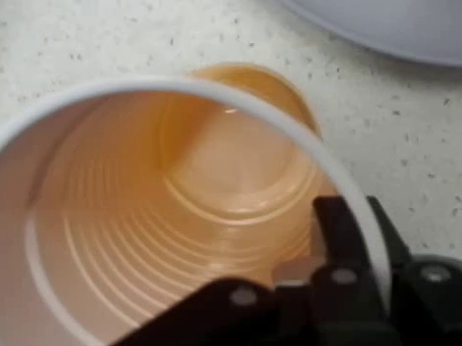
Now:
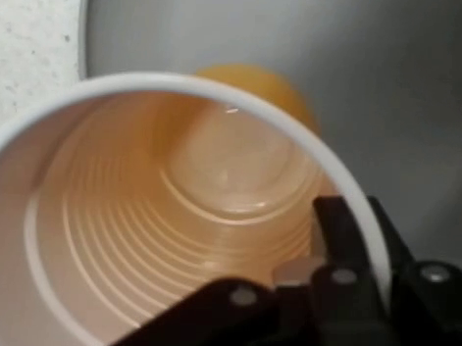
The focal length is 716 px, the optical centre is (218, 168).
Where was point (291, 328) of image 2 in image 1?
on the gripper
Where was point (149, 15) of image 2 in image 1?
out of view
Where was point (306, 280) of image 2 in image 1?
on the gripper
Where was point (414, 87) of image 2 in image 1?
out of view
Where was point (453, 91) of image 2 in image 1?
out of view
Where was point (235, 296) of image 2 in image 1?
on the gripper
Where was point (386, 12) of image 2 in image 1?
out of view
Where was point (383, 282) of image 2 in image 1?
on the gripper
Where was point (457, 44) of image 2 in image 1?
out of view
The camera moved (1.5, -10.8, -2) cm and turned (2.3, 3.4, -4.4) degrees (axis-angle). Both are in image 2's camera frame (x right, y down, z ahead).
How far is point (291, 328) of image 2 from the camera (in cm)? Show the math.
Match in image 1: it moves with the camera, so can't triangulate
Depth by eye ≈ 11.9 cm
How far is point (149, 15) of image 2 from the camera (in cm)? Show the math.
Match in image 1: out of view, so can't triangulate
Depth by eye ≈ 27.0 cm
